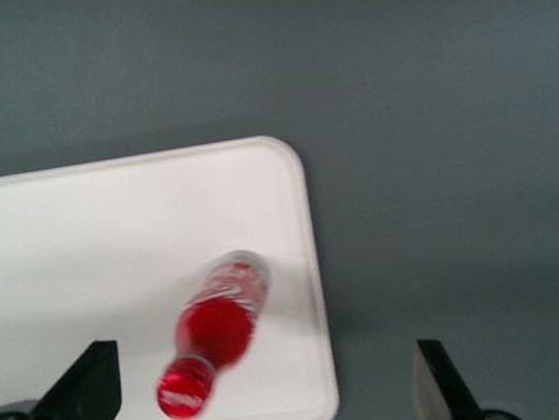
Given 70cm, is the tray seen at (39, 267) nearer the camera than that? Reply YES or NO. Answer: YES
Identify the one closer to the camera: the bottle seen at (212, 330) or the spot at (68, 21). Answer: The bottle seen at (212, 330), I think.
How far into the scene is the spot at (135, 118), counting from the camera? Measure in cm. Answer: It's about 40.0cm away.
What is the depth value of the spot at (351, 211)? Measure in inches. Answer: It's 16.0in away.
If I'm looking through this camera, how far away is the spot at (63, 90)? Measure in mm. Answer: 399mm from the camera.
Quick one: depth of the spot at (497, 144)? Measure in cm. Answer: The depth is 39.0cm.
